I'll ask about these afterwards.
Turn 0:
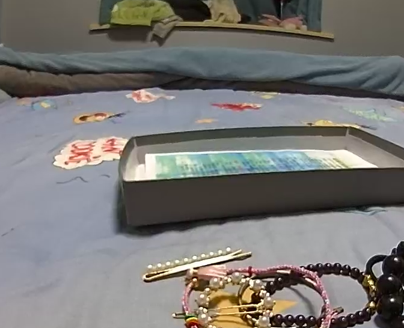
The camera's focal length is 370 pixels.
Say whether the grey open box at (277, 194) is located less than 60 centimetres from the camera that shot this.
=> Yes
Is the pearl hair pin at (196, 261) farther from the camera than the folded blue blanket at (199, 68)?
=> No
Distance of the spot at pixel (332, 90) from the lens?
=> 129 centimetres
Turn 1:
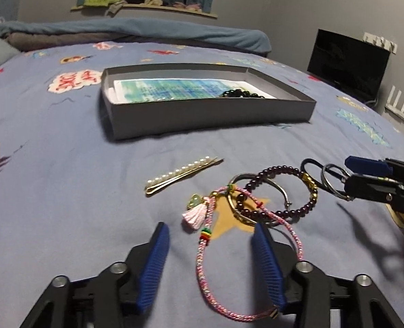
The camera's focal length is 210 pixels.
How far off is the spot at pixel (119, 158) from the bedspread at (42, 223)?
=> 8 centimetres
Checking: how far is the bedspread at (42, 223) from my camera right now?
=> 9 centimetres
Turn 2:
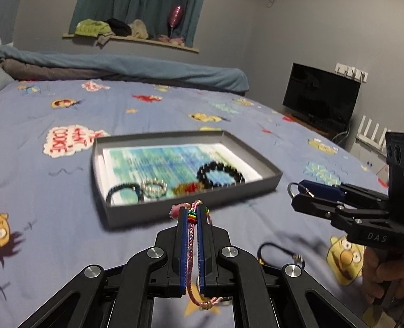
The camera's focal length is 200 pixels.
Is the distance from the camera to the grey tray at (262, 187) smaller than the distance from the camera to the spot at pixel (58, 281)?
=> No
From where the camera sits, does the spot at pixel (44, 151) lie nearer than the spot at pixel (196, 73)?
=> Yes
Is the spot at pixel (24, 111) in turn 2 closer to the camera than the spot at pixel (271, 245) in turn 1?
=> No
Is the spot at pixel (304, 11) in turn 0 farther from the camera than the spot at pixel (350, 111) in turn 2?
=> Yes
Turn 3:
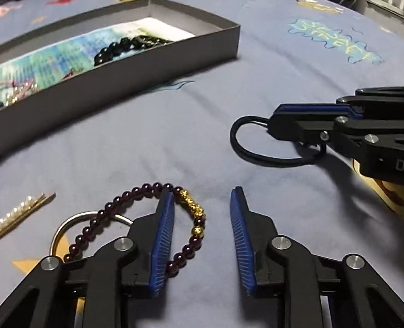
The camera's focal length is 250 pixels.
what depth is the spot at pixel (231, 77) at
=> 21 centimetres
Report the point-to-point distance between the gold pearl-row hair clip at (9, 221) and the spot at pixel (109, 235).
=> 6 centimetres
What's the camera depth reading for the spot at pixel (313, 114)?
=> 13 centimetres
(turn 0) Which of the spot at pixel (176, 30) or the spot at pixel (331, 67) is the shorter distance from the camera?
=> The spot at pixel (331, 67)
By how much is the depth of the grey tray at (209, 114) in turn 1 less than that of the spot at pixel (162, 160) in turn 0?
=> 23 centimetres
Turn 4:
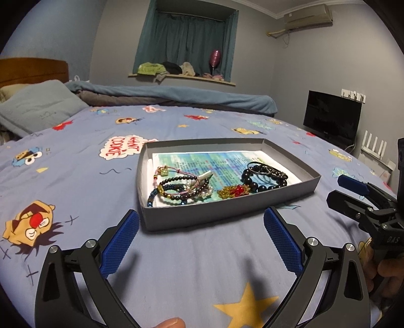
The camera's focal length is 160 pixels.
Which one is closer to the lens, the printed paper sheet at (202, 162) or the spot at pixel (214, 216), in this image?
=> The spot at pixel (214, 216)
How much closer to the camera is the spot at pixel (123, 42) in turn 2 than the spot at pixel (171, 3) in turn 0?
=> 58 centimetres
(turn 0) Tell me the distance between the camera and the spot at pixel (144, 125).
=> 68 centimetres
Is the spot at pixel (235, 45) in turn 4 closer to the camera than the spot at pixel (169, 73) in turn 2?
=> No
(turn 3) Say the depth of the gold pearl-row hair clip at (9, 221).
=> 10 centimetres
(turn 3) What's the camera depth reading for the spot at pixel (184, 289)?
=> 10 centimetres
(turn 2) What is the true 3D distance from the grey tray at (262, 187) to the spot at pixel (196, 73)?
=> 111 centimetres
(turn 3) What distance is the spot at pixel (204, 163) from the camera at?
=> 14 centimetres
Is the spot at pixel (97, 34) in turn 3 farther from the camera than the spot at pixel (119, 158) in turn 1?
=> Yes
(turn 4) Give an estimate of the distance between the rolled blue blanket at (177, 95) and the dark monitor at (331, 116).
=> 149 centimetres
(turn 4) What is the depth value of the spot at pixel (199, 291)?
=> 10 centimetres
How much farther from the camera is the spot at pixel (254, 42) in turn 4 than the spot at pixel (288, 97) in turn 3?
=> 165 centimetres
